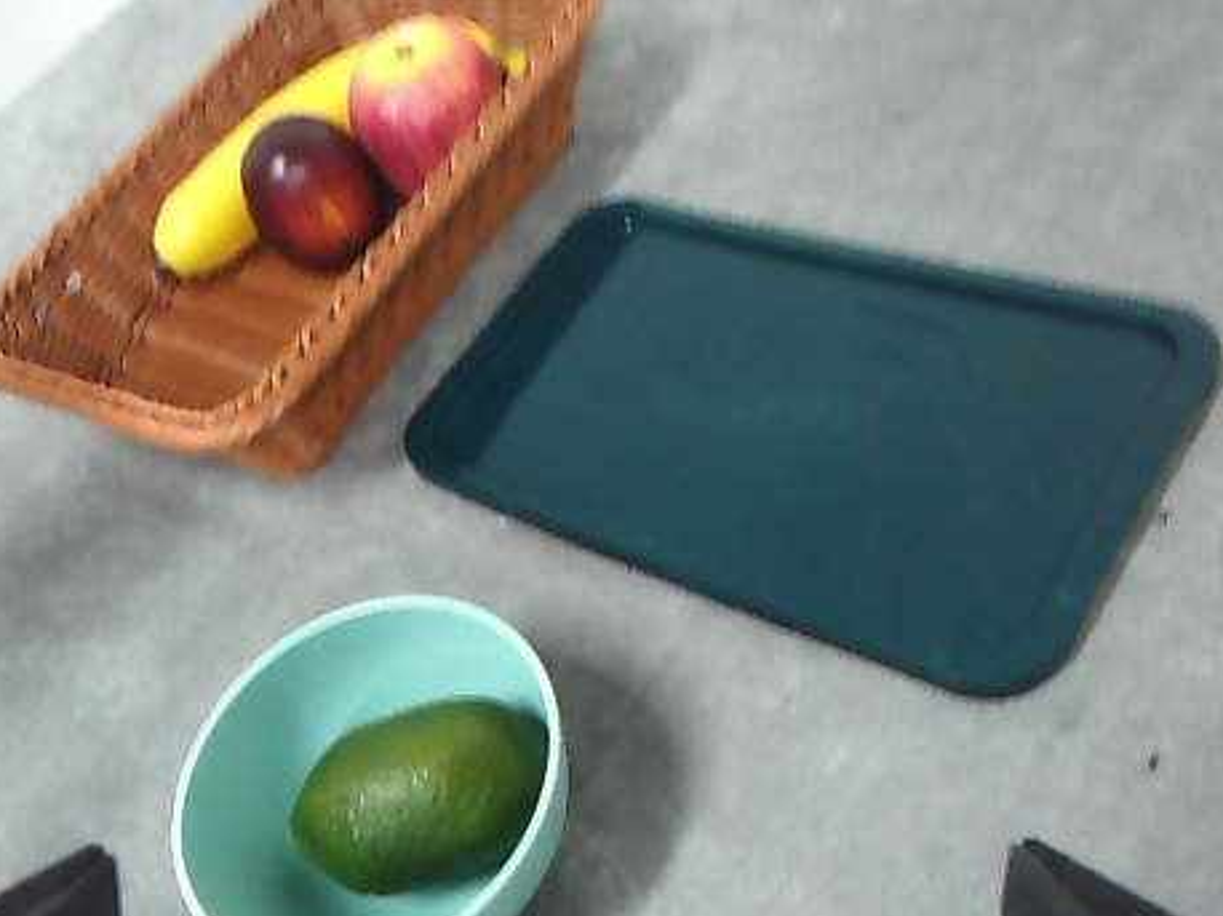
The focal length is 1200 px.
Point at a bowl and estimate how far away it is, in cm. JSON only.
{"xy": [369, 660], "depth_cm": 39.1}
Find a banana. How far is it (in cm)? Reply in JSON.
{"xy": [204, 228], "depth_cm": 54.9}
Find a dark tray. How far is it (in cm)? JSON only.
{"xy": [903, 460], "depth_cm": 41.1}
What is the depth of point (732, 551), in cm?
41.2
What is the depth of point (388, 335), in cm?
50.4
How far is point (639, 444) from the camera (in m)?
0.452
